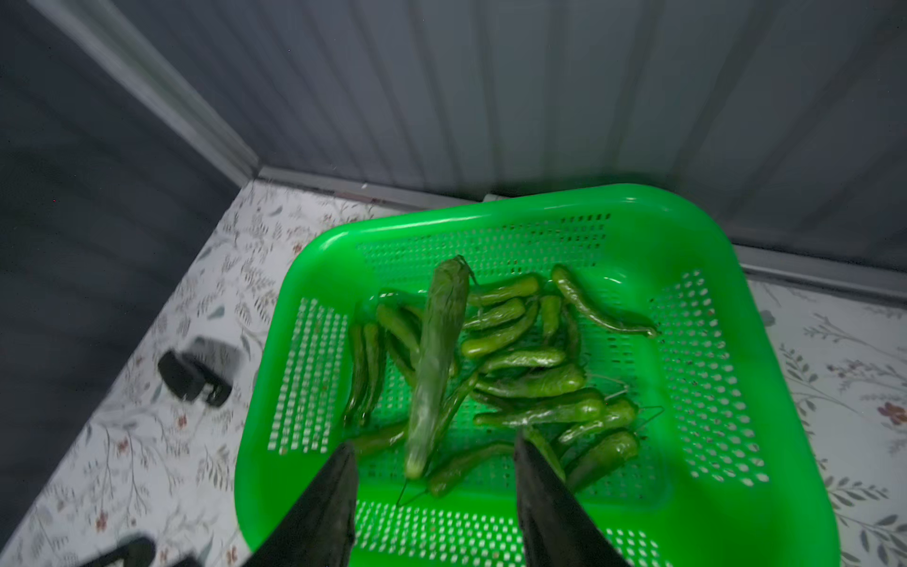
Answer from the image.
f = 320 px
How far is the basket at (491, 208) laterally from where the fingertips are (inches)? Tell me briefly. Answer: Measured left/right from the fingertips, the basket at (491, 208) sits 2 inches right.
If the end effector travels 4 inches straight along where it's pointed, does it stop short of the basket at (491, 208)? Return a boolean. Answer: true
